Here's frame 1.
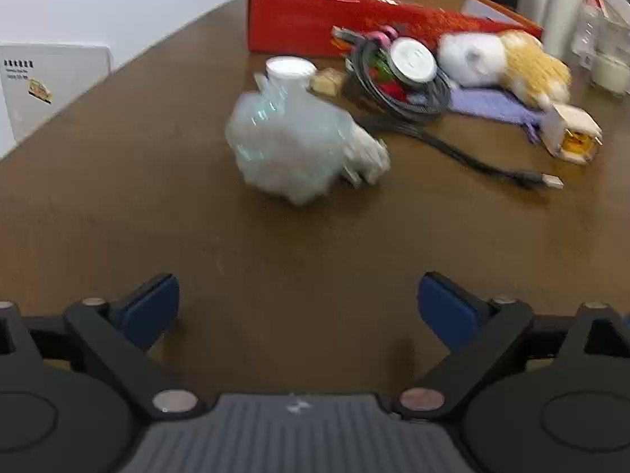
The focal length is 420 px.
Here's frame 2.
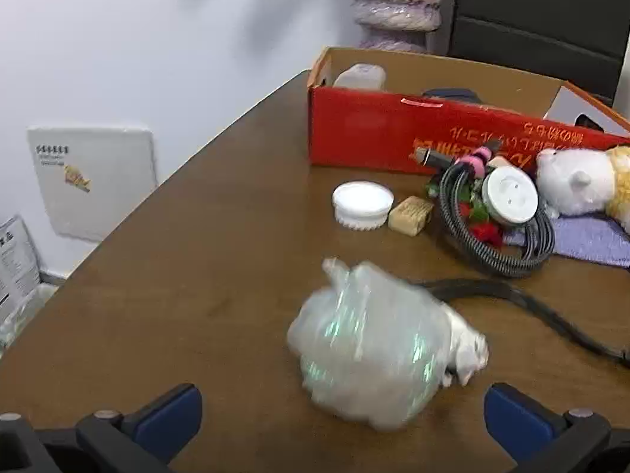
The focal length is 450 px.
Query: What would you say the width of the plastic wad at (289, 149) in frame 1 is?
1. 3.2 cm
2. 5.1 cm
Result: 2
